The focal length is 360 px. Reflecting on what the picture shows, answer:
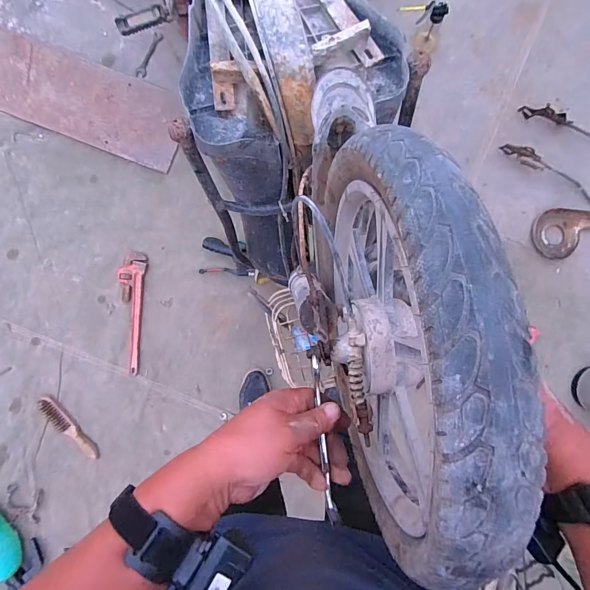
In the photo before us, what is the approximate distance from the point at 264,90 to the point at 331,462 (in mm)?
421

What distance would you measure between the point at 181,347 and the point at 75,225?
1.664 feet

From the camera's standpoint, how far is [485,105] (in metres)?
1.194

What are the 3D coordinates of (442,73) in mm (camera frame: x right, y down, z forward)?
(495, -744, 1193)

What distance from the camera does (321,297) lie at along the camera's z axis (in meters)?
0.331

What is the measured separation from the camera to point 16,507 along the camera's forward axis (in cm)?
111.0

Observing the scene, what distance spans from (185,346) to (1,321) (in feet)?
1.866

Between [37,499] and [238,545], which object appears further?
[37,499]

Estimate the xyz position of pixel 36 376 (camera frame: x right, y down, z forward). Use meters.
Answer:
(-0.822, 0.261, 1.132)

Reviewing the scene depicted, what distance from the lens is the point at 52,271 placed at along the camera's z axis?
1123mm

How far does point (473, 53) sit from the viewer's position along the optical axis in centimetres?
118.7

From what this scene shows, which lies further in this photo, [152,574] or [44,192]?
[44,192]

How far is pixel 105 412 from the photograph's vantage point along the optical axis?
1136mm

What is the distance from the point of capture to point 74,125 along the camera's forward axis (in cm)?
110.5

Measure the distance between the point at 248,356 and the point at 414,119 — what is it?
969 millimetres

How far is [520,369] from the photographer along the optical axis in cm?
16.5

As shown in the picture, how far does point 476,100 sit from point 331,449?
4.284 ft

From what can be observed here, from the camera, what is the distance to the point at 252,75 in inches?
16.57

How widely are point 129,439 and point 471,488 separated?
3.892ft

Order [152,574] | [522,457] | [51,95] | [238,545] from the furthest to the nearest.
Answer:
[51,95] > [238,545] > [152,574] > [522,457]

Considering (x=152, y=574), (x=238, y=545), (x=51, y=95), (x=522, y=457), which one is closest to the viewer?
(x=522, y=457)

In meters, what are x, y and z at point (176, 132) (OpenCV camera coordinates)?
(-0.140, -0.191, 0.419)

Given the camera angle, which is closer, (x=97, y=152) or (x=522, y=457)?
(x=522, y=457)
